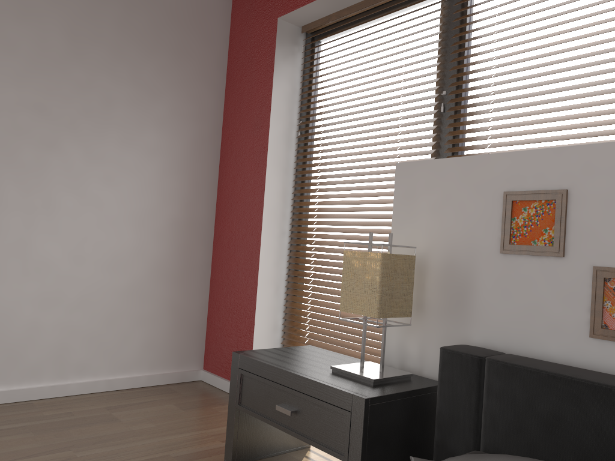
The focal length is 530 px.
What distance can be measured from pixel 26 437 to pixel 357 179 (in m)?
1.83

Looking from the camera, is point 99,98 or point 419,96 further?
point 99,98

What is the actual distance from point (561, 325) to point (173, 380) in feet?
7.37

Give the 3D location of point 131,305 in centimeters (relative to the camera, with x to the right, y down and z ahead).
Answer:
(-98, 42, 295)

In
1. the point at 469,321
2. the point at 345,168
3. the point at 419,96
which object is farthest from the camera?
the point at 345,168

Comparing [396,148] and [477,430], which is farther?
[396,148]

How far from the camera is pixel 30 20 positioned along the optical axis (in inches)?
102

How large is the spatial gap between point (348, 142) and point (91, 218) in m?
1.40

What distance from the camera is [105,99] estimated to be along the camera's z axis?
2.83 m

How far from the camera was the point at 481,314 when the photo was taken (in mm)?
1755

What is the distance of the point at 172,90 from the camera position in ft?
10.1

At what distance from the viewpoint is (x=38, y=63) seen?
103 inches

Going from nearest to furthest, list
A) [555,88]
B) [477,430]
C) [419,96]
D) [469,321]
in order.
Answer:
1. [477,430]
2. [469,321]
3. [555,88]
4. [419,96]

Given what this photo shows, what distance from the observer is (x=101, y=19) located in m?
2.81

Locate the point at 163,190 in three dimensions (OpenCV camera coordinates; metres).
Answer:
(-0.83, -0.23, 3.06)

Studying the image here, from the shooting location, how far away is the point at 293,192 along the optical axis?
2993mm

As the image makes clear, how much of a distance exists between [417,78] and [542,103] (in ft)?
2.23

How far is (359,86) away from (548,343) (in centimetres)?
166

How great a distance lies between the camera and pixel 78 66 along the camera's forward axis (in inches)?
108

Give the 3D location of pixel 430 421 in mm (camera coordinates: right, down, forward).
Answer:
(399, 619, 1729)

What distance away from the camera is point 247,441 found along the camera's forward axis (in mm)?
2050

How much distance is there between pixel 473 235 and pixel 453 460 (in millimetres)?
892

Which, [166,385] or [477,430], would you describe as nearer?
[477,430]
